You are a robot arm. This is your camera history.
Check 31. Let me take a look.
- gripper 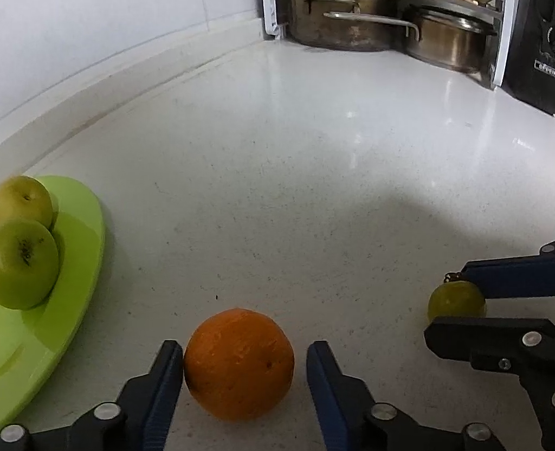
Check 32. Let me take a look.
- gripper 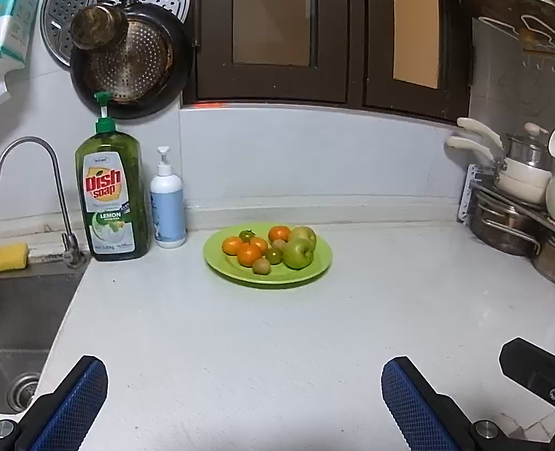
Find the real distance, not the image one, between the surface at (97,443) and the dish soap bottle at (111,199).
385mm

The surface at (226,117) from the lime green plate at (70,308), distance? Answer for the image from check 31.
229mm

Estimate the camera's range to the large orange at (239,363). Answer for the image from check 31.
99mm

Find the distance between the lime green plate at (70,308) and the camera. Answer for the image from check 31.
135mm

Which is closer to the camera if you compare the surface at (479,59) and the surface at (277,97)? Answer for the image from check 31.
The surface at (277,97)

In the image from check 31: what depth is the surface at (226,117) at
306mm

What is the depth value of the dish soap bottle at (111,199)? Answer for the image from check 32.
500mm

